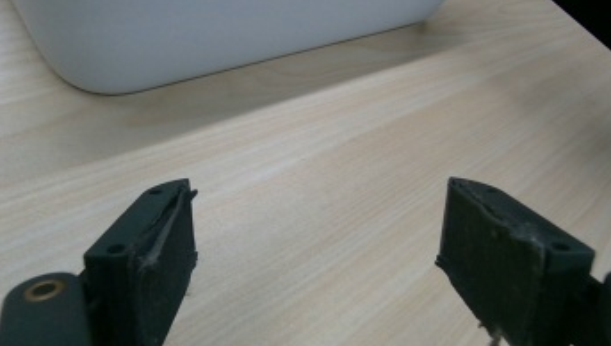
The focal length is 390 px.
Q: distance between the box @ 205,15 and the point at 414,337, in millimeters? If it isn't there, say "skip".
171 mm
Need to know the nearer one: the point at 34,34 or the point at 510,284.
the point at 510,284
